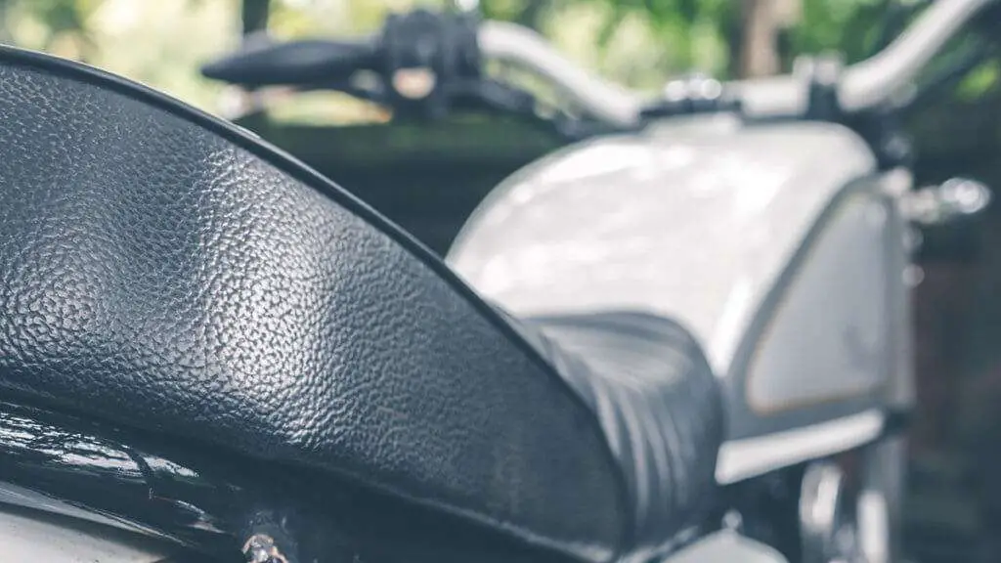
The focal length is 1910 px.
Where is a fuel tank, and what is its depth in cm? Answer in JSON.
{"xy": [722, 268], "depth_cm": 115.8}
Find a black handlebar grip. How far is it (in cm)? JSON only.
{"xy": [291, 64], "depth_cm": 131.1}
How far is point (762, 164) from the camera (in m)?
1.23
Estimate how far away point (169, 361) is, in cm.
78.2
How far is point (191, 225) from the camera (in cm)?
79.5
